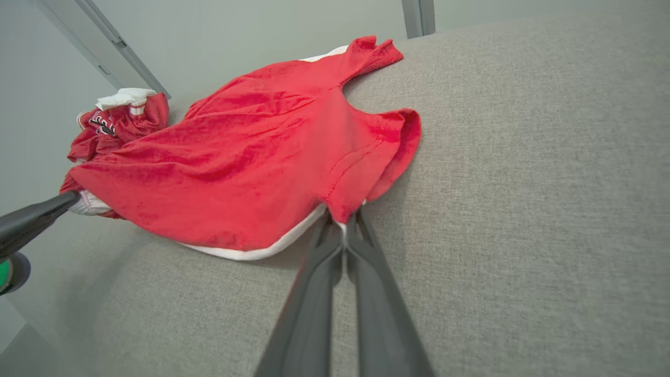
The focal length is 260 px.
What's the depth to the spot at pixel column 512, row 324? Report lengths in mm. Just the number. 109
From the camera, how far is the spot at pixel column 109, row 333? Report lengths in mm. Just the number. 199
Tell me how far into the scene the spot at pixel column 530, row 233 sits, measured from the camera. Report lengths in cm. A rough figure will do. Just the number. 13
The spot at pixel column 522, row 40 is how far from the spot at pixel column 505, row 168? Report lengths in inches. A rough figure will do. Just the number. 7
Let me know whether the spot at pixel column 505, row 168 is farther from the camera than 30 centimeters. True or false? false
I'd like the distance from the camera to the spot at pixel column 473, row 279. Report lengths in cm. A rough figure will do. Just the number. 12
